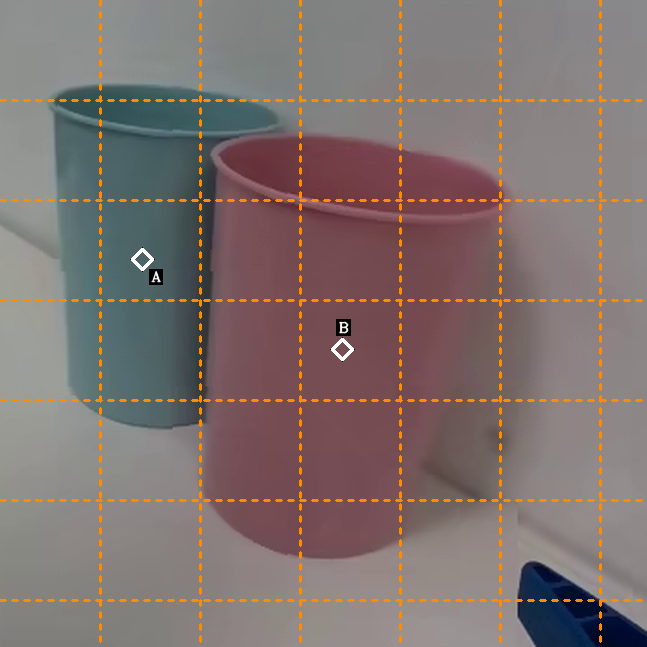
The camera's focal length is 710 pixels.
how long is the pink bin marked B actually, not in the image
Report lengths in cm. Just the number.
26.4
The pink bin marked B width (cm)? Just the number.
14.7
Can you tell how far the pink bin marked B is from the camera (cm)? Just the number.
36.8
